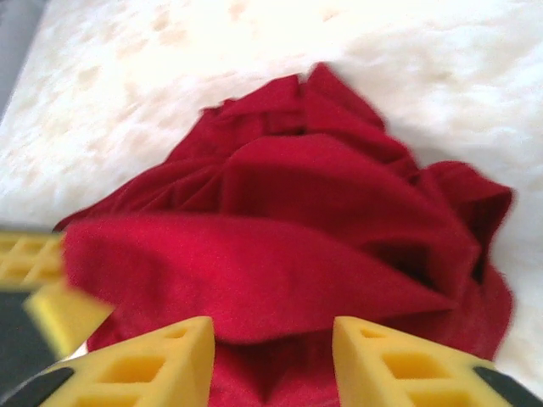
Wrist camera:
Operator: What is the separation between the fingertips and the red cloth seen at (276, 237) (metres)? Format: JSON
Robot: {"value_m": 0.066}
